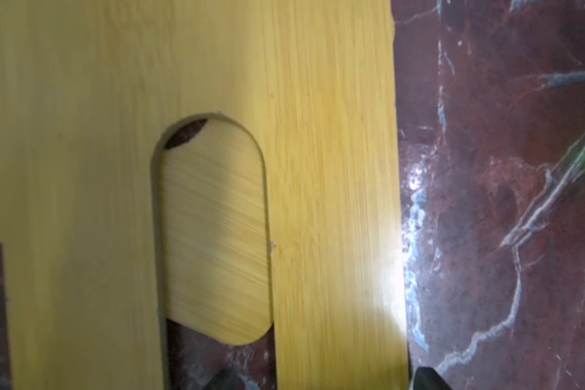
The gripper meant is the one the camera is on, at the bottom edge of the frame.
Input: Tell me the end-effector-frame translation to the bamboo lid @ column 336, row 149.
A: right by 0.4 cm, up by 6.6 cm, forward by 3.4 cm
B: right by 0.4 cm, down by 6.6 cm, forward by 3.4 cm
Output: A
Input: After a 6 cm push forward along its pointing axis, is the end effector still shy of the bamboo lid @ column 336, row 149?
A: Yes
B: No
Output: B
